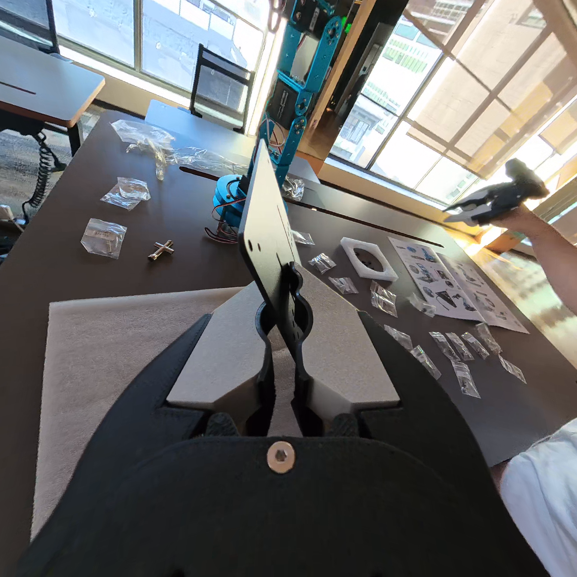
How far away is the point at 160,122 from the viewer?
144.2 centimetres

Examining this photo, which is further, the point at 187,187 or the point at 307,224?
the point at 307,224

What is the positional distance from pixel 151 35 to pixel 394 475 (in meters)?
3.761

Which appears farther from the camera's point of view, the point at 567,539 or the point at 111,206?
the point at 111,206

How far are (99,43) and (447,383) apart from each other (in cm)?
389.8

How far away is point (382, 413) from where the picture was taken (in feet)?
0.204

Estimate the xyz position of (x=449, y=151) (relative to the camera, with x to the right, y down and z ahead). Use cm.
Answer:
(276.0, -236.2, 415.9)

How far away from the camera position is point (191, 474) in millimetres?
48

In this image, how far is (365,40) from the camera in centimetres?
233.5

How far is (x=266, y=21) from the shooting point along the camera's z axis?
252.1 cm

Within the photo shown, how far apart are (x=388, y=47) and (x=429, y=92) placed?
3.110 ft

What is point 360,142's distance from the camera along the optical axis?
3761mm

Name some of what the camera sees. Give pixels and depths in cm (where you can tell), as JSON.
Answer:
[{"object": "grey foam mat", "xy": [125, 343], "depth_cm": 24.4}, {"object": "sheet", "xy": [452, 287], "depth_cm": 66.7}, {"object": "flat black plate", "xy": [265, 225]}, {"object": "metal cross wrench", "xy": [161, 249], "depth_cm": 33.2}, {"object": "white foam square", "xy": [368, 259]}]

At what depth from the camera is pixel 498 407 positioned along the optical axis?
43.5 centimetres

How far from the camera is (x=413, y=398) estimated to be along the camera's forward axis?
0.065 meters

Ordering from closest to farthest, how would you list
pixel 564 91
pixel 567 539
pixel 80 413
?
pixel 80 413 → pixel 567 539 → pixel 564 91

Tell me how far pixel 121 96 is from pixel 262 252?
3.500 meters

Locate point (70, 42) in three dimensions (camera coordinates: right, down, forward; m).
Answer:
(-2.094, -2.368, 2.328)
